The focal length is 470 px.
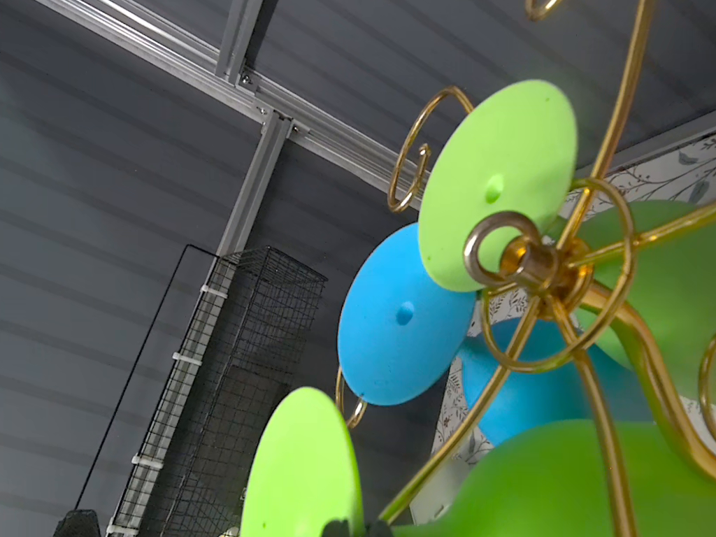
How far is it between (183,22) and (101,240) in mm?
297

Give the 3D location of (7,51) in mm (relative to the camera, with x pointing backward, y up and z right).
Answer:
(-603, 257, -443)

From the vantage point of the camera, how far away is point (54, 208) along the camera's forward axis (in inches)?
23.49

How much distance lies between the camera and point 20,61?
606mm

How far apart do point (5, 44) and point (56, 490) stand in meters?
0.522

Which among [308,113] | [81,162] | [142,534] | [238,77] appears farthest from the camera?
[308,113]

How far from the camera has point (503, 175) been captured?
167 mm

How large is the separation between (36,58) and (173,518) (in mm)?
577

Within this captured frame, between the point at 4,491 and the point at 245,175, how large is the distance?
46.9cm

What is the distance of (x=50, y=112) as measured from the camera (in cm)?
61.2

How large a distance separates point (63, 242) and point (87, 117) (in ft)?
0.531

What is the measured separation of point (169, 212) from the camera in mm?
653

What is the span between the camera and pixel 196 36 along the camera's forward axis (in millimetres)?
664

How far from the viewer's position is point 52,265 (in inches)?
23.04

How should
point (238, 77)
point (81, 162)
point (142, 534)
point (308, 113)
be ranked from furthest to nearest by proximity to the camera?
point (308, 113)
point (238, 77)
point (81, 162)
point (142, 534)

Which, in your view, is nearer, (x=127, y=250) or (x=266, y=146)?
(x=127, y=250)

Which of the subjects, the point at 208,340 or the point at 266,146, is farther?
the point at 266,146

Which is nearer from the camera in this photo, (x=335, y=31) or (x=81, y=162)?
(x=335, y=31)

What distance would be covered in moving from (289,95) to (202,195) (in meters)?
0.191

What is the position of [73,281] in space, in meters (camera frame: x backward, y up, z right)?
(-0.592, -0.016, -0.357)

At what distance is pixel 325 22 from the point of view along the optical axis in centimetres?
56.6

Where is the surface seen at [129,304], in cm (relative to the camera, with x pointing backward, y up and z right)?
(-61.4, -4.5, -29.9)

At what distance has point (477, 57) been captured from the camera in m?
0.542
